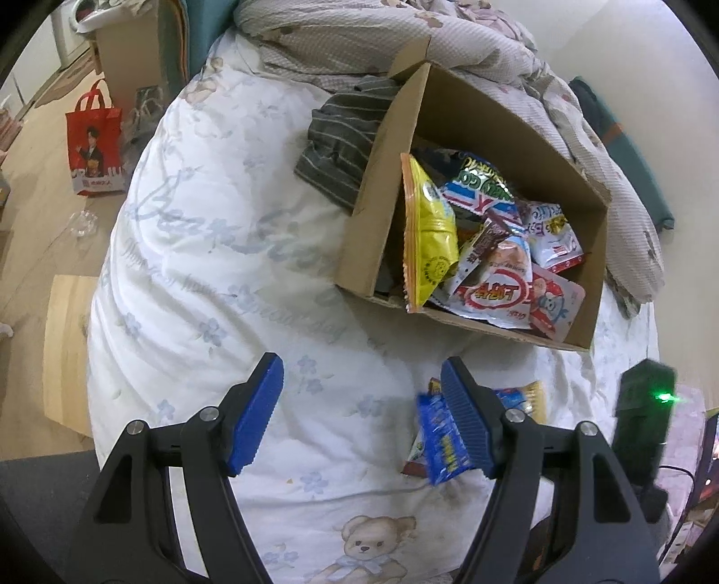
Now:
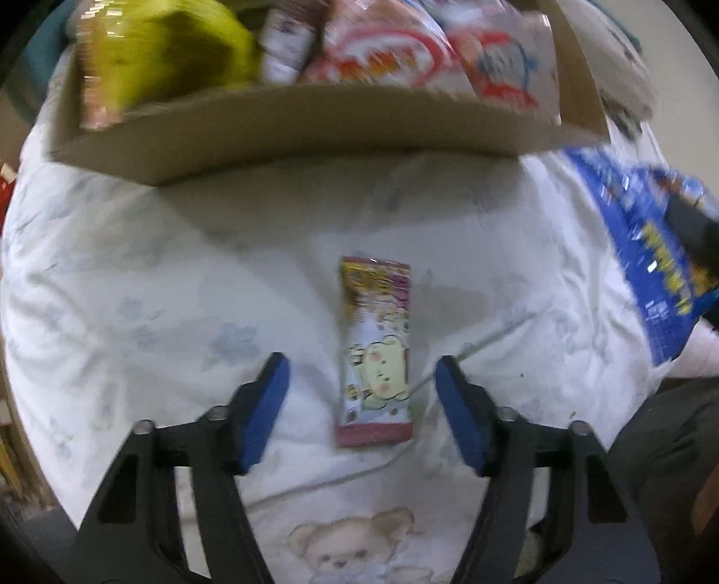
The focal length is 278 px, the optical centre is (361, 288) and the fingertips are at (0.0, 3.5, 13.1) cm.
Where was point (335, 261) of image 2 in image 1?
[429, 379]
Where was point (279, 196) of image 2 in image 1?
[412, 332]
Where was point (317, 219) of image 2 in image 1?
[427, 353]
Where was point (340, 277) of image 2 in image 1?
[429, 388]
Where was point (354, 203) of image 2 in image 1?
[446, 350]
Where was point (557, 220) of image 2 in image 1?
[543, 378]
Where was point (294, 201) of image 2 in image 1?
[419, 339]
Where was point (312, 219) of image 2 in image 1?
[425, 353]
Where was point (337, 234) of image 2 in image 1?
[433, 365]
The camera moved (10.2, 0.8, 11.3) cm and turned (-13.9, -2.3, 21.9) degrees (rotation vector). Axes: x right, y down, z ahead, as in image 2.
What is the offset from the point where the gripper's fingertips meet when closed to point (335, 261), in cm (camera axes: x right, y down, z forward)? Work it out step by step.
In image 1: (429, 379)
Lens distortion: too large to triangulate
Depth ~ 13.7 cm
Right of the camera = (x - centre x) * depth / focal length = (335 - 361) * 13.7 / 278 = -1.3 cm
Down from the camera = (y - centre y) * depth / focal length = (261 - 288) * 13.7 / 278 = -1.3 cm
From the fingertips = (right, down, depth) - fingertips = (-1.3, -1.3, 13.7) - (0.0, 3.5, 13.1) = (-1.3, -4.8, 0.6) cm
Would closing now pinch that exact spot? no
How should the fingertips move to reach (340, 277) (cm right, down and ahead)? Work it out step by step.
In image 1: (429, 388)
Lens distortion: too large to triangulate
Depth ~ 13.6 cm
Right of the camera = (x - centre x) * depth / focal length = (340 - 361) * 13.6 / 278 = -1.0 cm
Down from the camera = (y - centre y) * depth / focal length = (277 - 288) * 13.6 / 278 = -0.5 cm
From the fingertips = (right, down, depth) - fingertips = (-1.0, -0.5, 13.6) - (0.0, 3.5, 13.1) = (-1.0, -4.0, 0.5) cm
Would closing now pinch that exact spot? no
